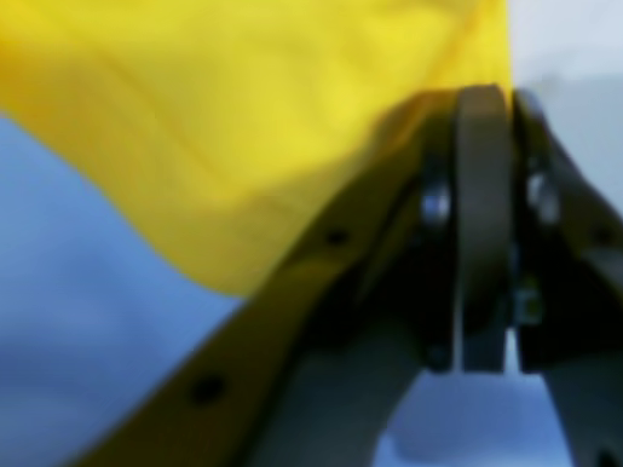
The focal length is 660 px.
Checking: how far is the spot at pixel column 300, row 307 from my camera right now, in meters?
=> Close to 0.078 meters.
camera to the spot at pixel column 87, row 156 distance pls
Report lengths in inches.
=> I'd say 6.0 inches.
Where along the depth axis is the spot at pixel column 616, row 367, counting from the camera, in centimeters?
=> It's 7.0 centimeters away.
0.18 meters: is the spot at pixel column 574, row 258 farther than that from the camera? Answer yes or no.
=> no
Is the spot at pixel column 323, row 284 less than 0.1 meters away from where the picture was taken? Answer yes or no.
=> yes
